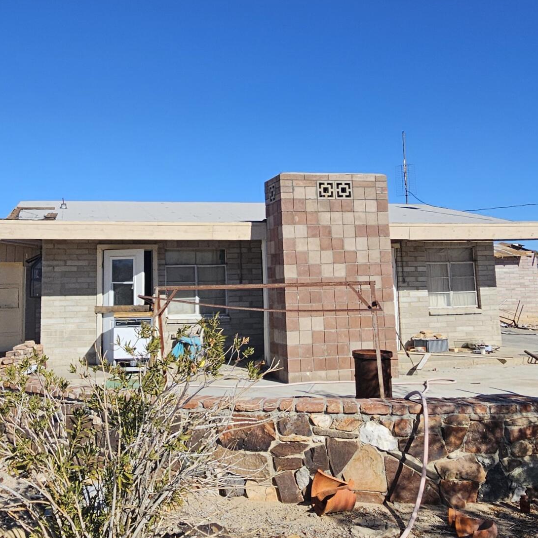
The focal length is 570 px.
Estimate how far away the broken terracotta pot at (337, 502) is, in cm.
414.8
